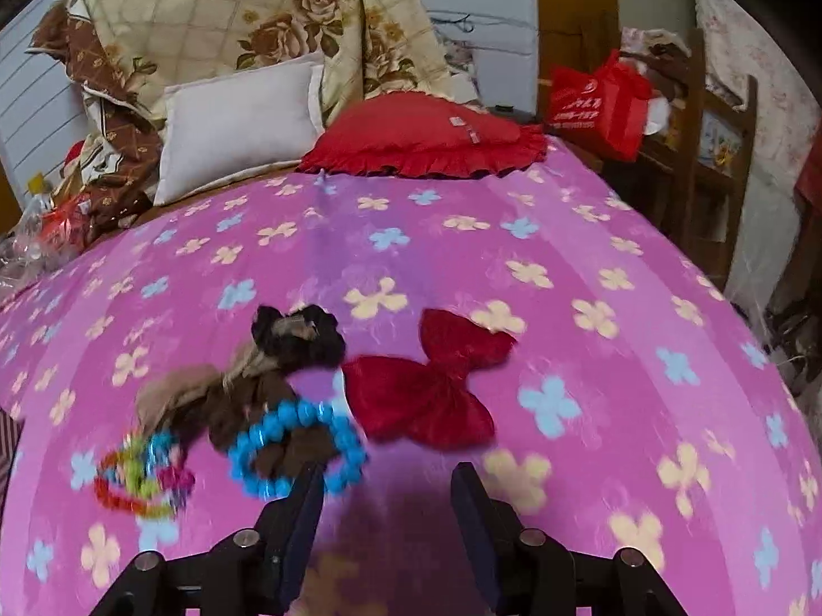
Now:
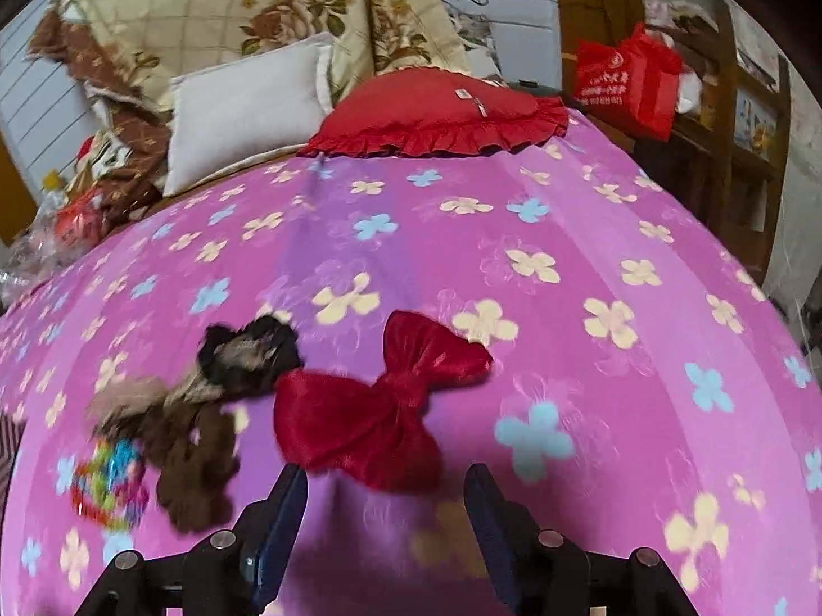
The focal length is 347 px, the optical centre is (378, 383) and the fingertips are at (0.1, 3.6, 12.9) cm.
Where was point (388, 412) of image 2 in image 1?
[442, 386]
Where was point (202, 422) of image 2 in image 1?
[268, 392]
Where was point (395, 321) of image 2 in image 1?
[429, 316]
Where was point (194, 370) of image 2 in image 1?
[247, 346]
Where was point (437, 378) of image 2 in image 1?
[473, 361]
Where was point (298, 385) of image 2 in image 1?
[362, 366]
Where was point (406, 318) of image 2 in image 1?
[437, 314]
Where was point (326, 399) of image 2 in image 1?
[391, 375]
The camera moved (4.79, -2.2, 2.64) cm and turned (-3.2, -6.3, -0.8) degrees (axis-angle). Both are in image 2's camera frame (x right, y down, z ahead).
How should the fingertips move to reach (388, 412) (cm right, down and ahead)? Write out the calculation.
Same point in image 1: (442, 386)
Lens distortion: small
Corrected for the turn = (442, 386) rotated by (3.2, 6.3, 0.8) degrees = (483, 368)
Parallax in x = 483 − 388 = 95 px
Pixels from centre = 483 − 378 = 105 px
Depth = (focal length × move right − pixels from centre × move ahead) / parallax = (347 × 4.79 − 105 × 2.64) / 95 = (1662.13 − 277.2) / 95 = 1384.93 / 95 = 14.6 cm
Right of the camera = (x − centre x) × depth / focal length = (388 − 378) × 14.6 / 347 = 0.4 cm
Down from the camera = (y − centre y) × depth / focal length = (412 − 383) × 14.6 / 347 = 1.2 cm
From the fingertips = (right, down, depth) − fingertips = (0.4, 1.2, 14.6) − (0.1, 3.6, 12.9) = (0.3, -2.4, 1.7) cm
Would the fingertips close on that exact spot? no
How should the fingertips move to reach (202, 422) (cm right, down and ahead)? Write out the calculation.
Same point in image 1: (268, 392)
Lens distortion: too large to triangulate
Depth ≈ 16.3 cm
Right of the camera ≈ -9.1 cm
Down from the camera ≈ 2.0 cm
From the fingertips = (right, down, depth) − fingertips = (-9.1, 2.0, 16.3) − (0.1, 3.6, 12.9) = (-9.2, -1.6, 3.4) cm
Would the fingertips close on that exact spot? no
